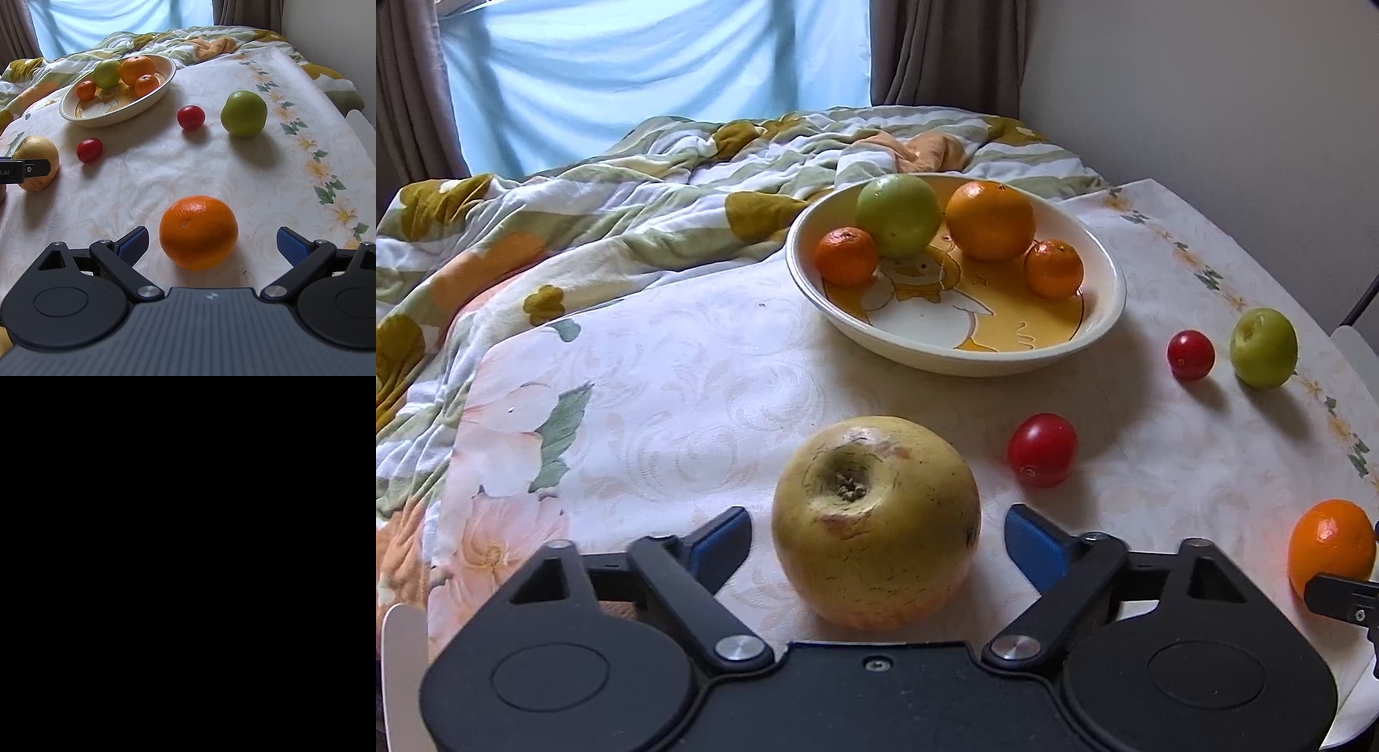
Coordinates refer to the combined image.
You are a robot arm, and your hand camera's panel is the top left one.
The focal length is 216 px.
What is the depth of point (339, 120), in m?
0.239
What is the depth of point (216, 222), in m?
0.138
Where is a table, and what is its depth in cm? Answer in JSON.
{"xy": [139, 191], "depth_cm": 20.4}
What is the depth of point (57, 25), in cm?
92.1
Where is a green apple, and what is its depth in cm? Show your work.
Position in the image: (243, 113)
Edge pixels: (223, 106), (265, 122)
Size in pixels = sqrt((265 - 223)^2 + (122 - 106)^2) = 45 px
Actual size ≈ 4.7 cm
Distance from the camera = focal length * actual size / size in pixels = 216 * 4.7 / 45 = 22.6 cm
